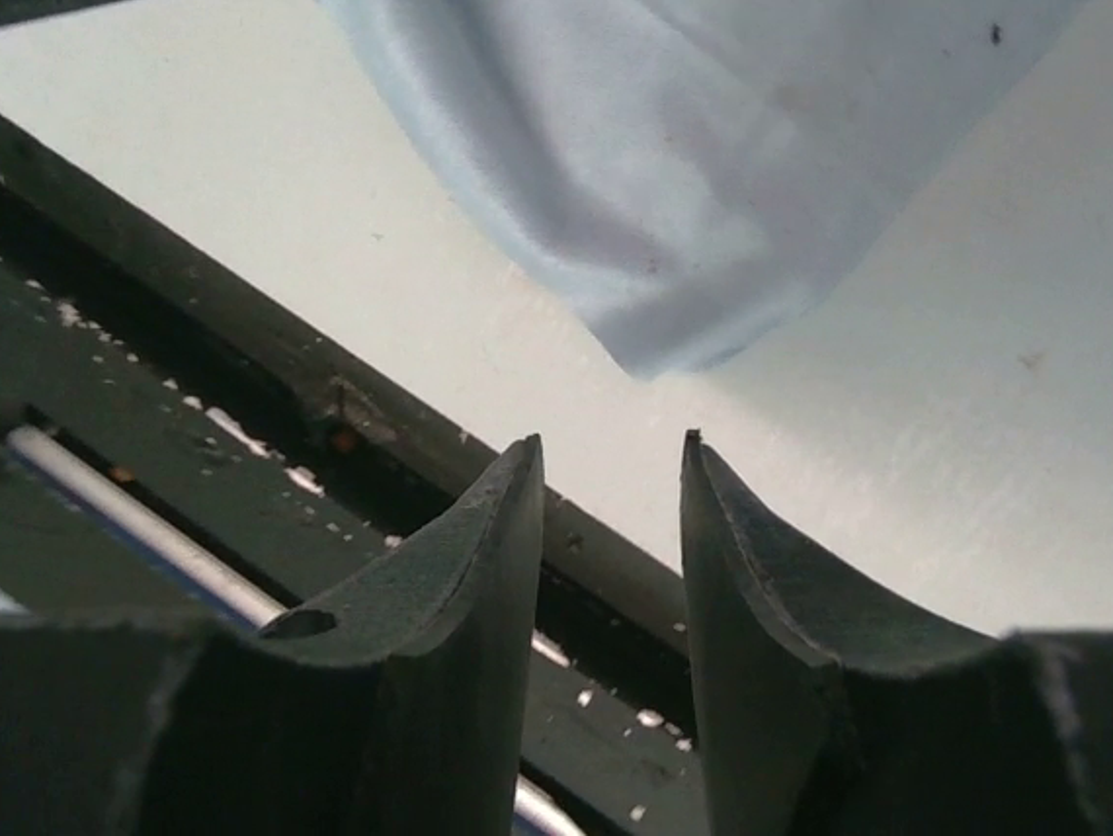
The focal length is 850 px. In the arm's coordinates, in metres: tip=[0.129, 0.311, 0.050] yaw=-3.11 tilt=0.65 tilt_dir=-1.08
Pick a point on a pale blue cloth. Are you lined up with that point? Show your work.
Pale blue cloth: pixel (688, 75)
Where the gripper would land, going straight down: (669, 388)
Error right in the picture ~ 0.003 m
Error up in the picture ~ 0.066 m
Picture right, in the arm's axes = (cos(yaw), sin(yaw)) = (cos(-3.11), sin(-3.11)) = (-1.000, -0.032)
Picture up, in the arm's axes = (-sin(yaw), cos(yaw)) = (0.032, -1.000)
Move = error right * picture right + error up * picture up = 0.003 * (-1.000, -0.032) + 0.066 * (0.032, -1.000) = (-0.001, -0.066) m
Target = tip + move = (0.129, 0.311) + (-0.001, -0.066) = (0.128, 0.245) m
Distance to move = sqrt((-0.001)**2 + (-0.066)**2) = 0.066 m
Lined up (within 0.02 m)? 0.066 >= 0.02, so no
